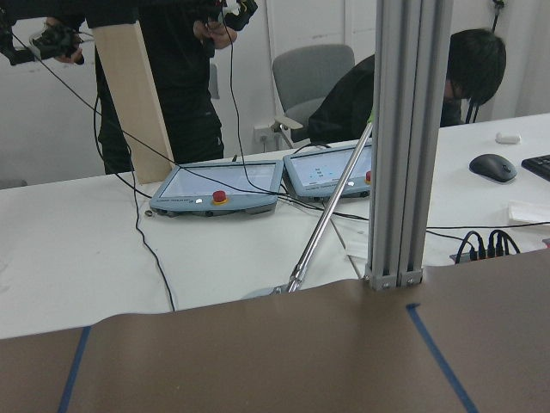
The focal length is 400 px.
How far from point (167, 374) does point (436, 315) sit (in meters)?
0.278

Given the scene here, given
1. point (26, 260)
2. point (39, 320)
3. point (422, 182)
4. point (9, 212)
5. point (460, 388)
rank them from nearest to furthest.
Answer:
point (460, 388) → point (422, 182) → point (39, 320) → point (26, 260) → point (9, 212)

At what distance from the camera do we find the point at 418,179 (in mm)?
421

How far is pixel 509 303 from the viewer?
41.4cm

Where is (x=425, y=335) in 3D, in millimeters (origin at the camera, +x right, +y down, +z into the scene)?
(148, 125, 395)

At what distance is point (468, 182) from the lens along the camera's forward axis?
0.828 metres

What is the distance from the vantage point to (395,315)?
0.419 meters

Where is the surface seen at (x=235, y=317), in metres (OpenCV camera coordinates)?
(-0.043, 0.119, 0.436)

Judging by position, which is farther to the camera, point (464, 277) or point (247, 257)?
point (247, 257)

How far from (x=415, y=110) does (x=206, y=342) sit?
31.5cm

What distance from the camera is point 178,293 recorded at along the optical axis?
61.8 centimetres

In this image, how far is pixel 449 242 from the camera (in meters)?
0.700

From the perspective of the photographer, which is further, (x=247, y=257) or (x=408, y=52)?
(x=247, y=257)

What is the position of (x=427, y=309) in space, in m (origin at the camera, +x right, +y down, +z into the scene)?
(0.160, 0.106, 0.421)

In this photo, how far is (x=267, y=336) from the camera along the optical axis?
0.412m

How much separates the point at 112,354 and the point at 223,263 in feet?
0.932

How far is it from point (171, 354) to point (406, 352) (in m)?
0.233

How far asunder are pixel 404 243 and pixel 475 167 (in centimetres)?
51.5

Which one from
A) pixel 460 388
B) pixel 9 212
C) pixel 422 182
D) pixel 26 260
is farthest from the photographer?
pixel 9 212

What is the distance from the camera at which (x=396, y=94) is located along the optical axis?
38.5cm

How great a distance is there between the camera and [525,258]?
46.1 cm

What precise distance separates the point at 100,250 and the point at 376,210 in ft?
1.749
